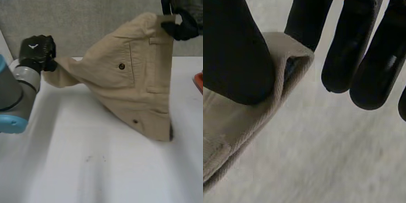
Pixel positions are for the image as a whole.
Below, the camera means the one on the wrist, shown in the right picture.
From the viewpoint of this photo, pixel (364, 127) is 674 millimetres away.
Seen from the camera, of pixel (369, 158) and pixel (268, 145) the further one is pixel (268, 145).
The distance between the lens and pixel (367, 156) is 649 millimetres.
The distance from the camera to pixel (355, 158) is 657 millimetres.
